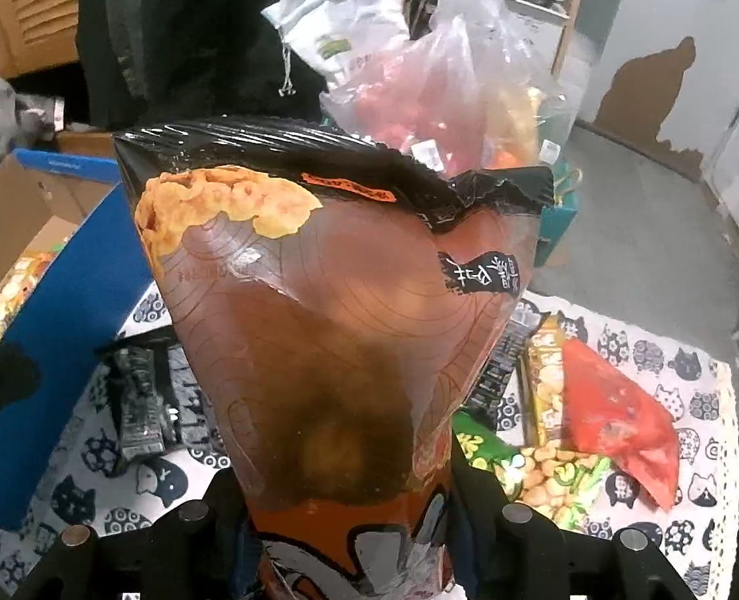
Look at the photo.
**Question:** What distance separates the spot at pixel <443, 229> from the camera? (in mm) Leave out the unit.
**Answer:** 79

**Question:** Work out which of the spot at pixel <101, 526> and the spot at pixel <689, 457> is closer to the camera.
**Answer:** spot at pixel <101, 526>

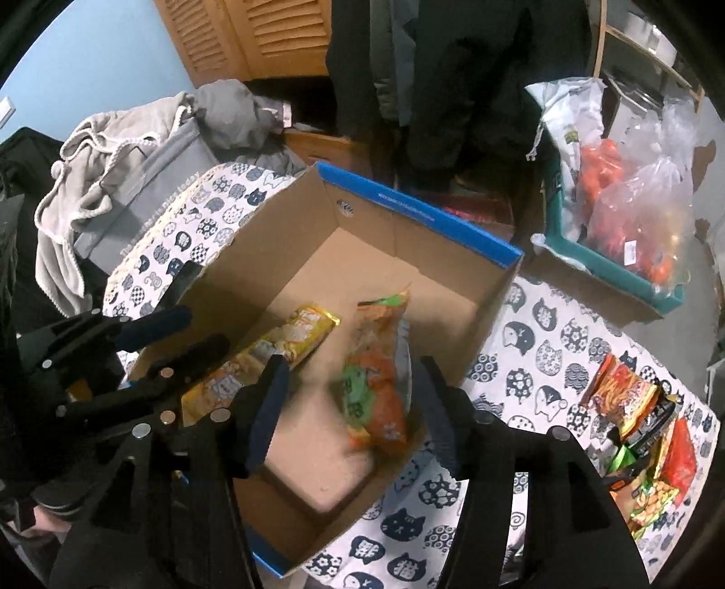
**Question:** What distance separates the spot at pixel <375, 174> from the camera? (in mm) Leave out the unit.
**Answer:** 774

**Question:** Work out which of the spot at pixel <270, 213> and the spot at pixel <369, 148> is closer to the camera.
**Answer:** spot at pixel <270, 213>

